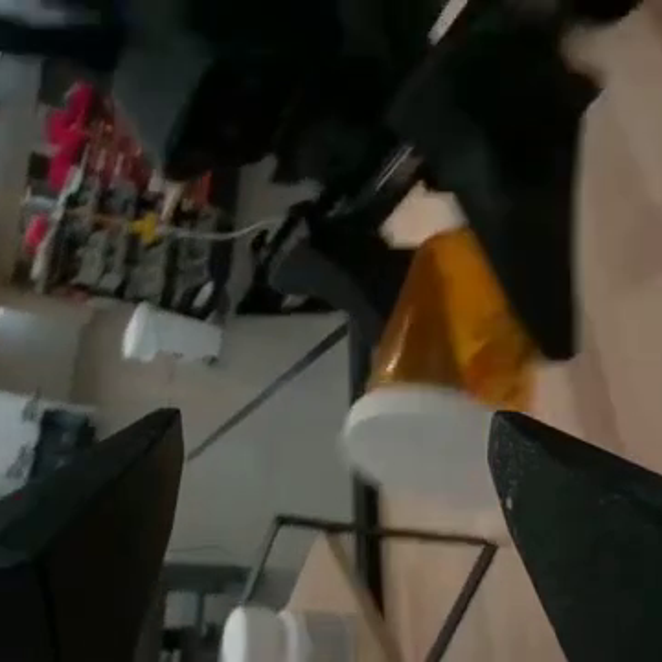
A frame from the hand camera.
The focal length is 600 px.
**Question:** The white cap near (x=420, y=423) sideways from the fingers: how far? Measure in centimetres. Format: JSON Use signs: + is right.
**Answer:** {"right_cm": 2}

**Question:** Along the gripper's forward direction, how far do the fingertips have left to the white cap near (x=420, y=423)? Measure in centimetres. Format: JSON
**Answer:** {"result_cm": 2}

